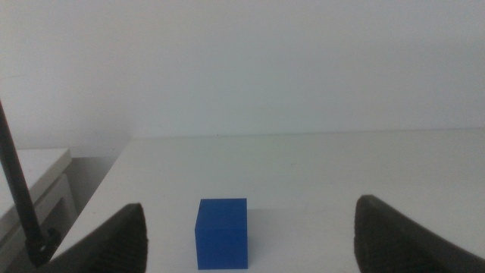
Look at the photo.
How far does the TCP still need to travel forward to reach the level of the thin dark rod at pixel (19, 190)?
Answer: 0.259 meters
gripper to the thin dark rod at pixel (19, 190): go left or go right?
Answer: left
